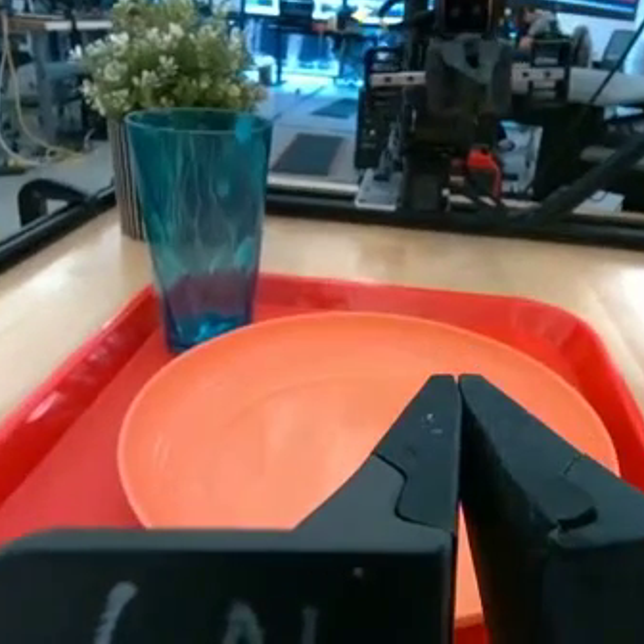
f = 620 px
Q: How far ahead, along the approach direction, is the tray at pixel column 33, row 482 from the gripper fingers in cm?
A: About 16.6 cm, forward only.
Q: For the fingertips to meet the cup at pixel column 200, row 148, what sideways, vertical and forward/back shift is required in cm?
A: 12.6 cm left, 1.7 cm up and 27.8 cm forward, gripper frame.
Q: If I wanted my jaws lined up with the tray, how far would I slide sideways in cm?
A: 19.4 cm left, roughly.
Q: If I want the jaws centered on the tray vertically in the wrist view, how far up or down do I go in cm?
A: The tray is 13.6 cm down.
